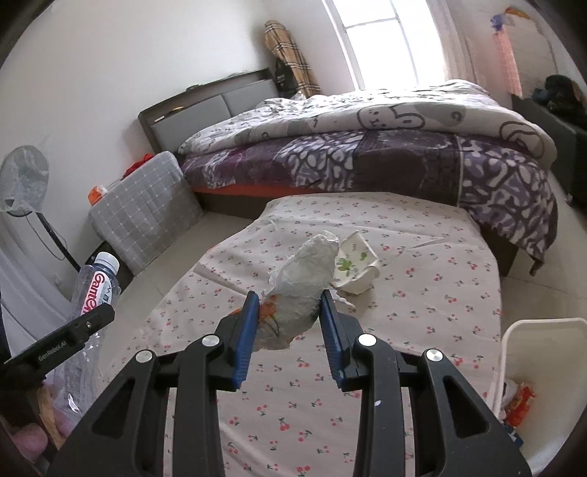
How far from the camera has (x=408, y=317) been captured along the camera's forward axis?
0.257 metres

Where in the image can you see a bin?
(539, 367)

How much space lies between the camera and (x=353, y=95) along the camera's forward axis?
1.280m

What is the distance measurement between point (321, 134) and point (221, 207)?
0.823 m

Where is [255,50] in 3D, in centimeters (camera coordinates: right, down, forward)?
(-38.0, -216.9, 184.0)

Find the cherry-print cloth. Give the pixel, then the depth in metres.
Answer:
[422, 294], 0.273 metres

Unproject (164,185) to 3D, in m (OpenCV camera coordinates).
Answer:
(-0.772, -0.355, 1.218)

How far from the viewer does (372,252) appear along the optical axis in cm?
31.9

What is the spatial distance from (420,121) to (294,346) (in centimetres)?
61.5

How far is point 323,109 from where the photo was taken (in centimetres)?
77.7

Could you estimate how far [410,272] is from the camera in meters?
0.306

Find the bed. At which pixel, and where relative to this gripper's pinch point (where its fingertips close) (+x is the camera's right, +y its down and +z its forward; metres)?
(385, 154), offset (0.229, -0.246, 0.344)

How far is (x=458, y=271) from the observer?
0.879ft

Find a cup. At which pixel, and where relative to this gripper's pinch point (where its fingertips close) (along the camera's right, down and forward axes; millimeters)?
(358, 270), offset (101, 4, 193)

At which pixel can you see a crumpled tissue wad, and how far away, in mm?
[305,286], 113 mm

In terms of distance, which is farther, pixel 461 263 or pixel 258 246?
pixel 258 246

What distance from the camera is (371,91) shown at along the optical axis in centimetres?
129.9

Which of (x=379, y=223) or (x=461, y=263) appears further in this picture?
(x=379, y=223)

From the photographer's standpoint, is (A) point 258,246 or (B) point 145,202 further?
(B) point 145,202

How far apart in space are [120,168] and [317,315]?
1884 mm

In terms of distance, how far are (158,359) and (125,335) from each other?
3.710 feet

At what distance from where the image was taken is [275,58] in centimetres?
202.0
